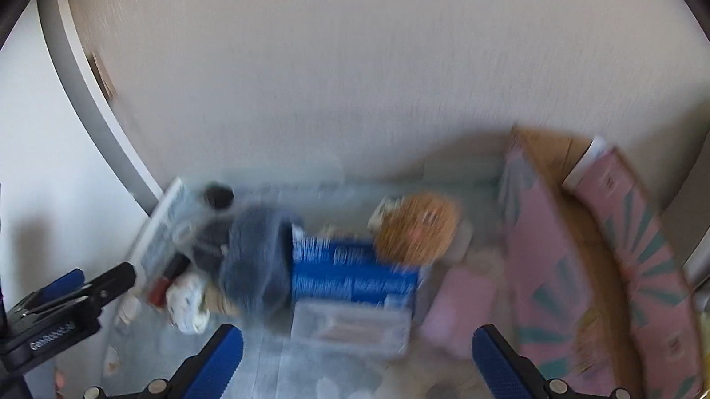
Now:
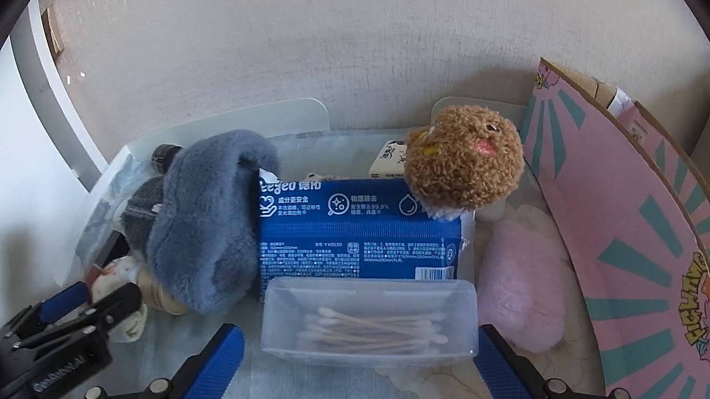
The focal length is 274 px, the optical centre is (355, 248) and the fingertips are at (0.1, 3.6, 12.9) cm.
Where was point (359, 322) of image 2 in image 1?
[347, 327]
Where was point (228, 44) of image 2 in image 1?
[260, 112]
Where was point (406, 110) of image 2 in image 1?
[402, 165]
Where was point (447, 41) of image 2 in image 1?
[435, 112]
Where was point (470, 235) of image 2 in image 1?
[428, 274]
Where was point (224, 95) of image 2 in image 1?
[258, 147]
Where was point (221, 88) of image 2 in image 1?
[255, 142]
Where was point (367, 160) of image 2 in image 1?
[368, 212]
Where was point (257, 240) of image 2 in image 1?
[290, 274]
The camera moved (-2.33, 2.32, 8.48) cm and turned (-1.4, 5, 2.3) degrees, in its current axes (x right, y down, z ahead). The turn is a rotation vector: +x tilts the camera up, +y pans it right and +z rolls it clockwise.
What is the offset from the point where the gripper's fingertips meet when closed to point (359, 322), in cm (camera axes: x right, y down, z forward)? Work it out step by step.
Same point in image 1: (347, 327)
Lens distortion: small
Corrected for the turn = (347, 327) rotated by (1.4, -5, -2.3) degrees = (326, 321)
Disparity in x = 326 - 359 = -33 px
Pixels from centre = 326 - 355 = -29 px
Depth = (focal length × move right - pixels from centre × move ahead) / disparity = (274 × (-2.33) - (-29) × 8.48) / (-33) = (-638.42 - (-245.92)) / (-33) = -392.5 / (-33) = 11.9 cm
Right of the camera = (x - centre x) × depth / focal length = (359 - 355) × 11.9 / 274 = 0.2 cm
Down from the camera = (y - centre y) × depth / focal length = (322 - 248) × 11.9 / 274 = 3.2 cm
Offset = (right, down, depth) - fingertips = (0.2, 3.2, 11.9) - (0.1, 3.6, 12.9) = (0.1, -0.4, -1.0) cm
Between the fingers? yes
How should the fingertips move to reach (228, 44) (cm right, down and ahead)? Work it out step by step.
Same point in image 1: (260, 112)
Lens distortion: too large to triangulate
Estimated depth ≈ 17.5 cm
Right of the camera ≈ -11.5 cm
Down from the camera ≈ -18.6 cm
Offset = (right, down, depth) - fingertips = (-11.5, -18.6, 17.5) - (0.1, 3.6, 12.9) = (-11.6, -22.2, 4.6) cm
Between the fingers? no
